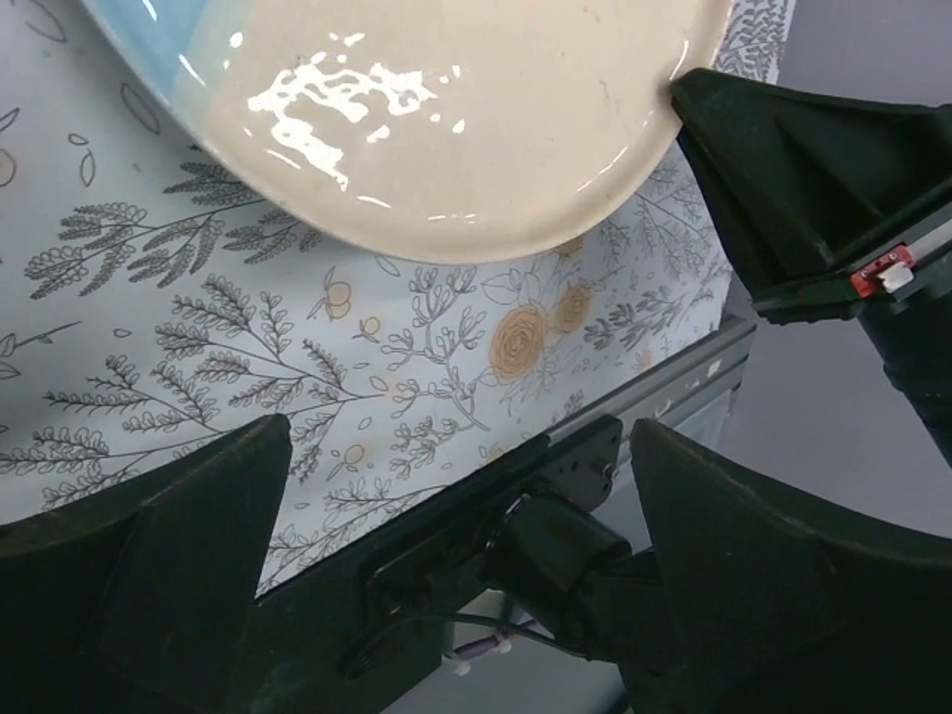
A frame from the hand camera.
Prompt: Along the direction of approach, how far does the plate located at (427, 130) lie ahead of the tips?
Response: about 75 mm

